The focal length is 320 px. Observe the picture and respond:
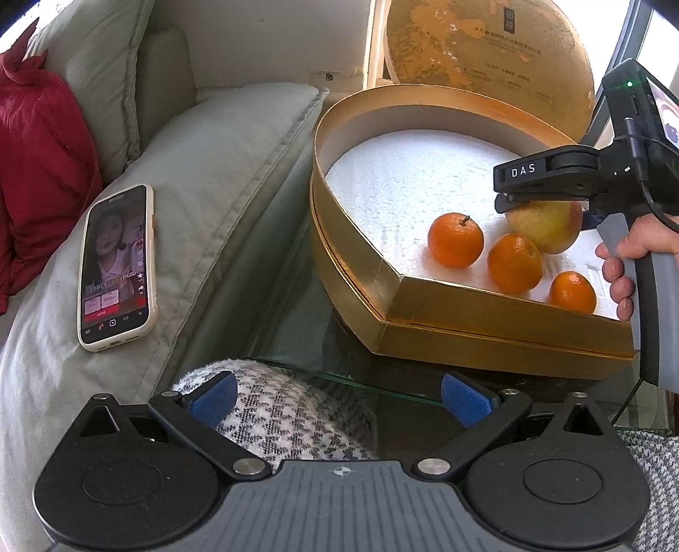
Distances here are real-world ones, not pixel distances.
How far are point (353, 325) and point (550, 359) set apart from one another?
5.59 inches

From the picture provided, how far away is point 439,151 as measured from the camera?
0.33m

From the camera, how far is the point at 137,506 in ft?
0.13

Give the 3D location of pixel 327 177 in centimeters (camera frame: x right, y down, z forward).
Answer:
(-1.4, -11.6, 28.7)

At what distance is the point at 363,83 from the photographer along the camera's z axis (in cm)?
44.0

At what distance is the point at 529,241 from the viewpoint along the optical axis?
0.21 m

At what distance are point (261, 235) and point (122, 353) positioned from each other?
0.19m

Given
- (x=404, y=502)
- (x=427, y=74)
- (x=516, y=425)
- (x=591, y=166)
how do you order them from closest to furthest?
(x=404, y=502)
(x=516, y=425)
(x=591, y=166)
(x=427, y=74)

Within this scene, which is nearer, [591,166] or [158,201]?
[591,166]

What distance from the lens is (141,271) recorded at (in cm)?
22.2

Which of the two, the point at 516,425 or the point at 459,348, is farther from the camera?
the point at 459,348

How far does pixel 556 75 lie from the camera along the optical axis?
1.003ft

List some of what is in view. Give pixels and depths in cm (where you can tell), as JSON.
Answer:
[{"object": "box", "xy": [425, 306], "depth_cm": 16.3}, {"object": "red cloth", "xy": [38, 170]}, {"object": "phone", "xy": [117, 266], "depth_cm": 22.2}, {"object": "grey sofa cushion", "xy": [221, 170], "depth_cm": 29.5}, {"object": "glass table", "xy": [297, 323]}]

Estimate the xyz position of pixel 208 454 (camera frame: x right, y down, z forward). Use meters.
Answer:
(-0.031, 0.036, 0.063)

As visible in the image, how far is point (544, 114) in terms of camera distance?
345mm

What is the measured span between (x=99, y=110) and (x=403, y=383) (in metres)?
0.51

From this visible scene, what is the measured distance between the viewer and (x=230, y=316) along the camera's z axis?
0.30 m

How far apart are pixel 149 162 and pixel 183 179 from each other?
85 mm
